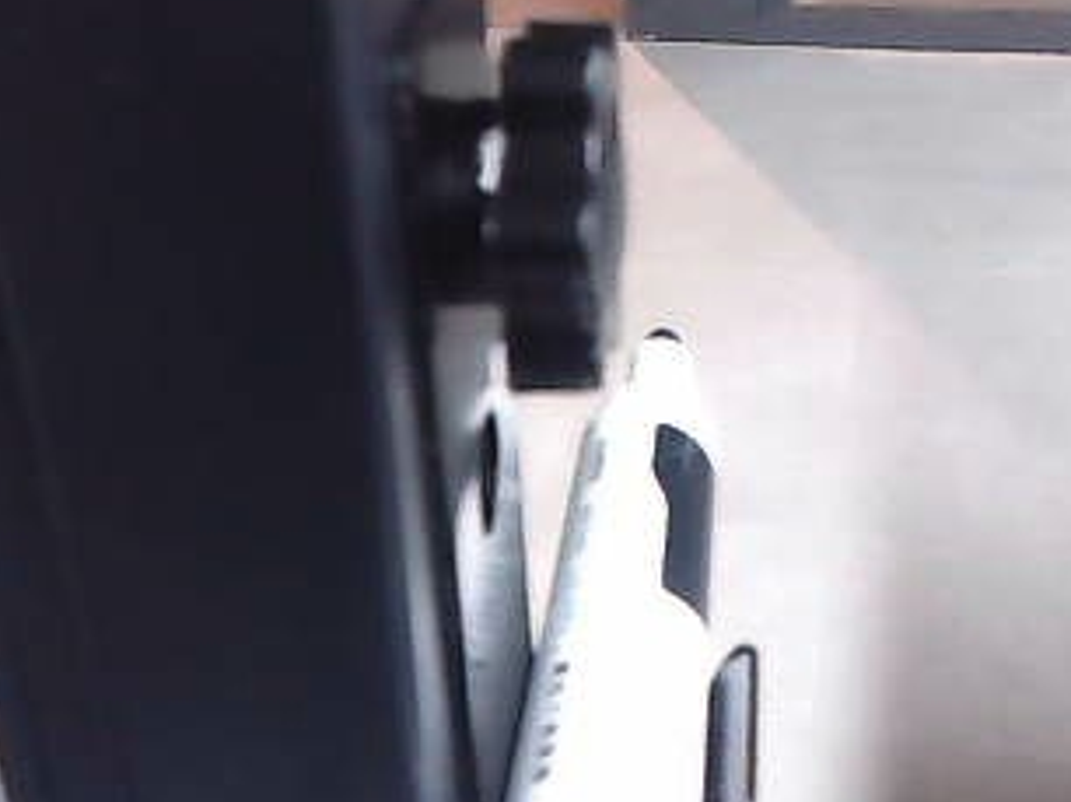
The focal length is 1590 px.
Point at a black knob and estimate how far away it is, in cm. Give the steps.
Location: (554, 218)
Edge pixels: (554, 26), (554, 386)
Size in pixels = 386 - 26 = 360 px
Physical size ≈ 2.3 cm
Distance from the camera = focal length × physical size / size in pixels = 1590 × 2.3 / 360 = 10.2 cm
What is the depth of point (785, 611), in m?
1.503
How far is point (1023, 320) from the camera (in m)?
1.990
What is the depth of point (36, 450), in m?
0.100
